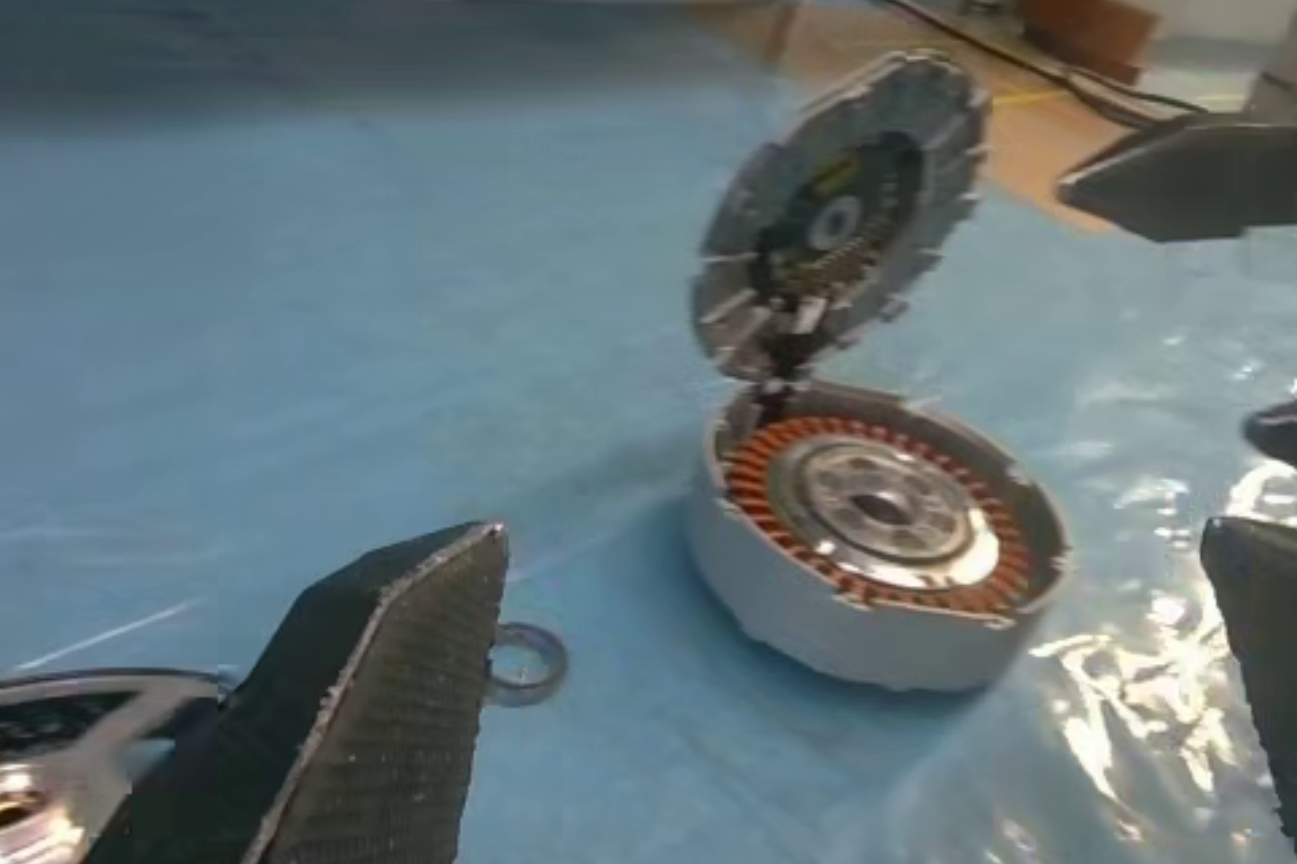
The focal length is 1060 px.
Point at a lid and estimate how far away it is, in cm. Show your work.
Pixel: (838, 213)
Edges: (699, 340), (983, 97)
Apparent size = √((983 − 699)² + (340 − 97)²) = 374 px
Real size ≈ 9.0 cm
Distance = focal length × real size / apparent size = 1060 × 9.0 / 374 = 25.5 cm
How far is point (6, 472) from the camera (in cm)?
23.4
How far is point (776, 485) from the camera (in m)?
0.255
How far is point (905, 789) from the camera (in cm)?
22.4
